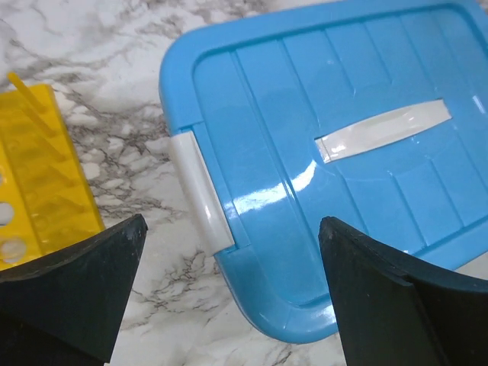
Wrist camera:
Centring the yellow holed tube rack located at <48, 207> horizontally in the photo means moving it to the right.
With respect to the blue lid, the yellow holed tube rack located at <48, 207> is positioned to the left in the frame.
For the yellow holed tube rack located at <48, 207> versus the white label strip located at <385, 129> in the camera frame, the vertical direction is down.
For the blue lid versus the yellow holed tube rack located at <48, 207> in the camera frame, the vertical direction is up.
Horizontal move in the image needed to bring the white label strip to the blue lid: left.
